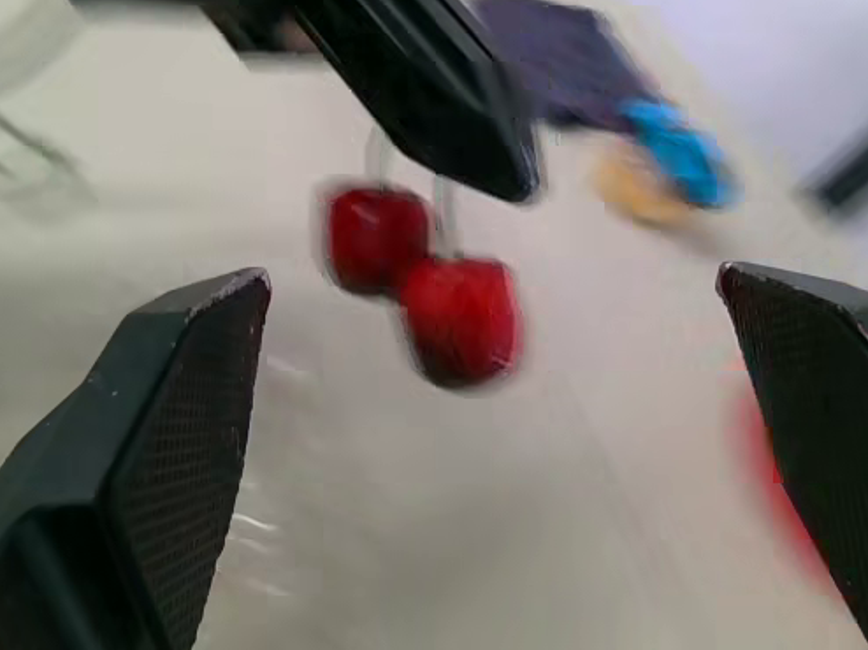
The red cherry near (x=375, y=222) is roughly 2.2cm across.
The z-distance from the camera to the red cherry near (x=375, y=222) is 14.9cm.
